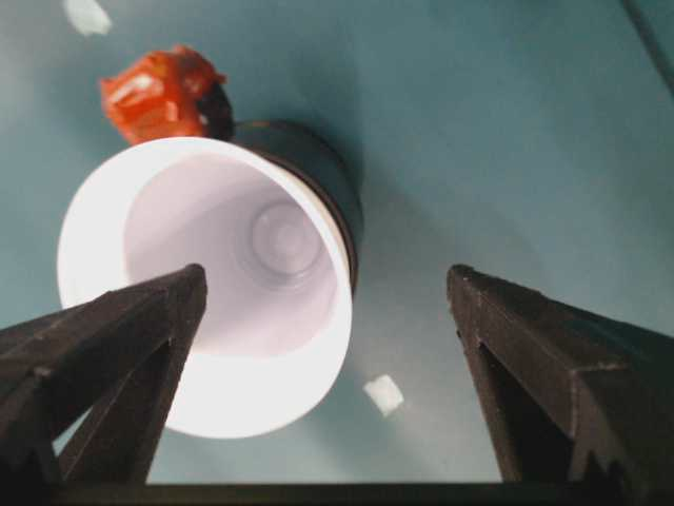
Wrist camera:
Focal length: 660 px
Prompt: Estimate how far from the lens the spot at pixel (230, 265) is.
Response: Depth: 23.3 centimetres.

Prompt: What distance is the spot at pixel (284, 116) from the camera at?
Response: Looks like 23.6 centimetres.

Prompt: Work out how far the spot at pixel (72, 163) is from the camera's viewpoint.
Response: Maybe 24.7 centimetres.

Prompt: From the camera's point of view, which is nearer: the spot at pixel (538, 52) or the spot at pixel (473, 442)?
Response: The spot at pixel (538, 52) is closer to the camera.

